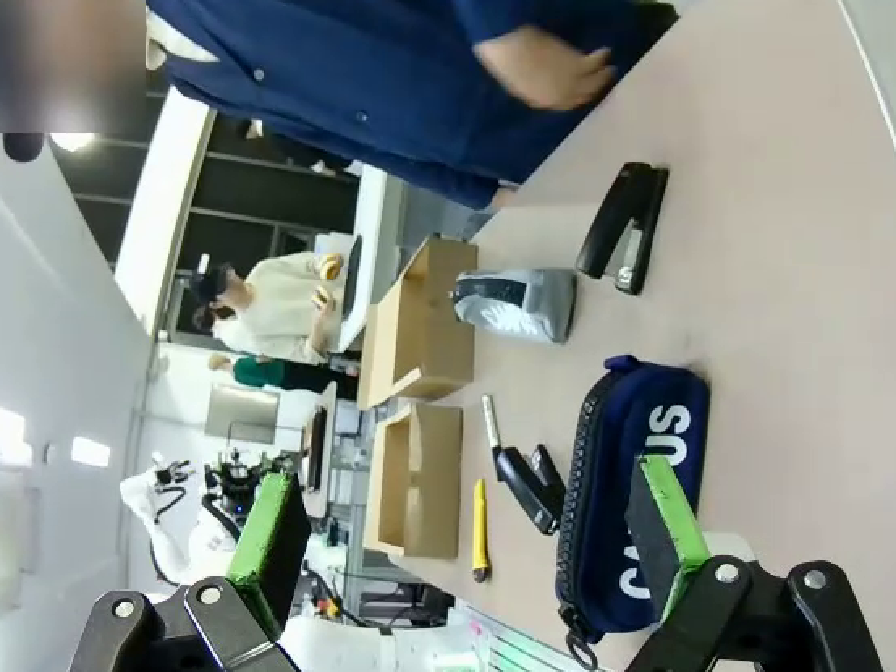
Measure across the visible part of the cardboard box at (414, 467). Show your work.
True span ≈ 23.8 cm
Edges: (410, 556), (418, 404)
Span in the image = sqrt((418 - 410)^2 + (556 - 404)^2) = 152 px
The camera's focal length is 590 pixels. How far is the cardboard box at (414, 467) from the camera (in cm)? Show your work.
Depth = focal length * true span / span in the image = 590 * 23.8 / 152 = 92.4 cm
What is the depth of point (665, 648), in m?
0.077
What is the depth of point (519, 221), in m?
0.823
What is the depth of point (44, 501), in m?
3.188
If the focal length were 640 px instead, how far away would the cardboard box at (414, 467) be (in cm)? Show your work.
Depth = focal length * true span / span in the image = 640 * 23.8 / 152 = 100.2 cm
